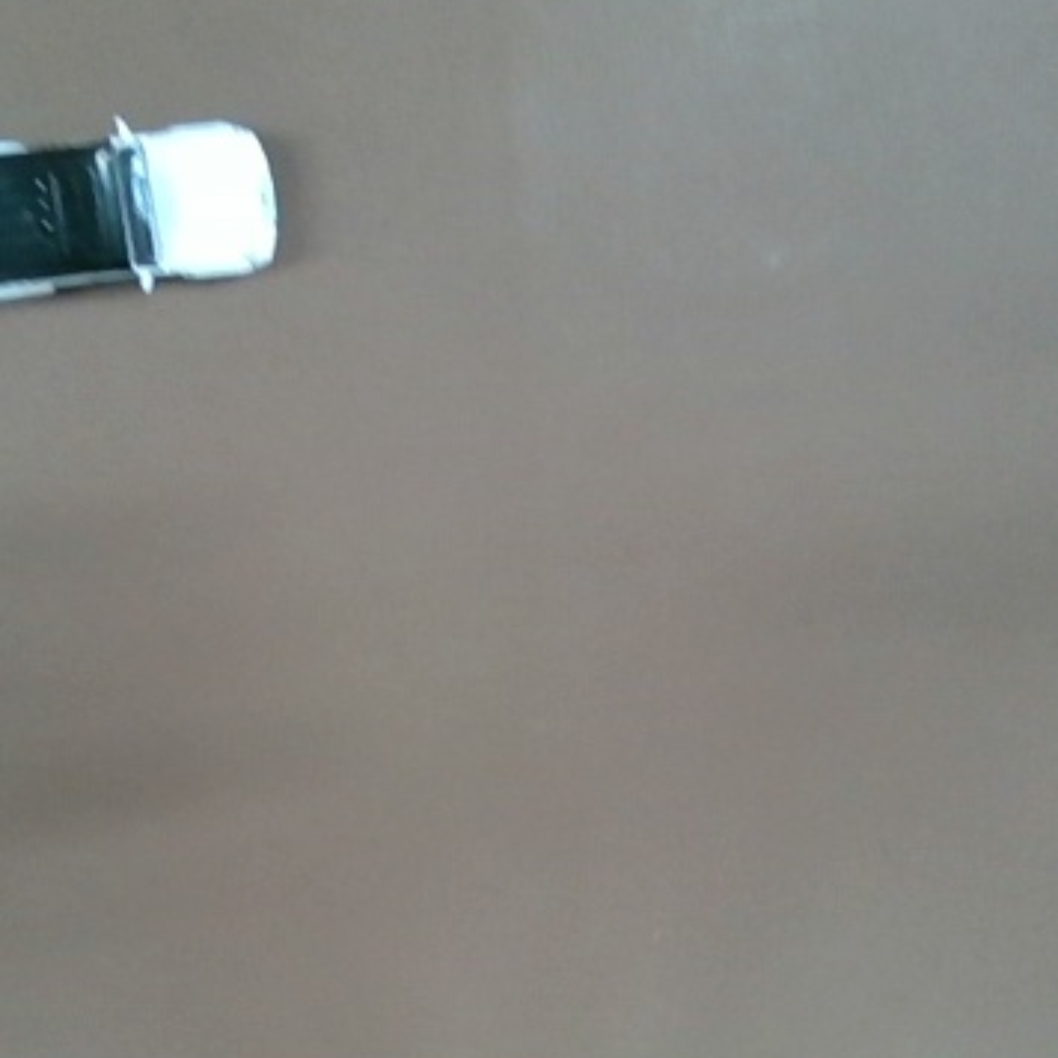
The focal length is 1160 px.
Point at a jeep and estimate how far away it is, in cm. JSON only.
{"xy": [87, 212], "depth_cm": 41.6}
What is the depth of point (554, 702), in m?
0.523
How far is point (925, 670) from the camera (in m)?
0.526
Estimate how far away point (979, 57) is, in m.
0.437
